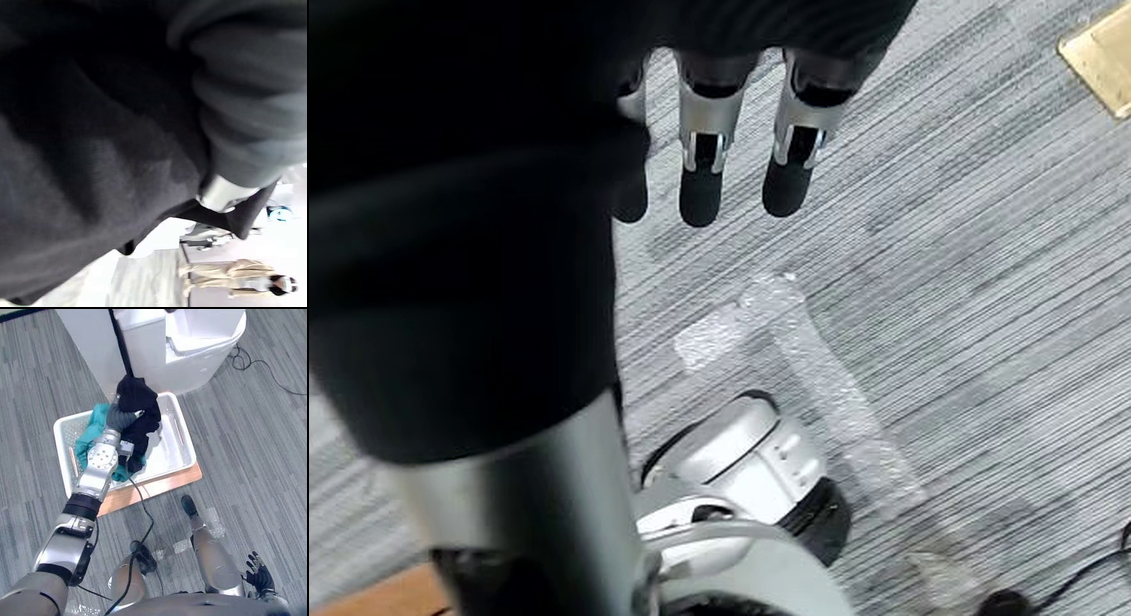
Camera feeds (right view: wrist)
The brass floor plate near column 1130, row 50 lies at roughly 70 cm from the camera.
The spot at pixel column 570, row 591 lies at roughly 10 cm from the camera.
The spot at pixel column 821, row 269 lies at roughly 71 cm from the camera.
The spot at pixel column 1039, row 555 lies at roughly 63 cm from the camera.
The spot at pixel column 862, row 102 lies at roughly 73 cm from the camera.
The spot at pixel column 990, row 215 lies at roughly 69 cm from the camera.
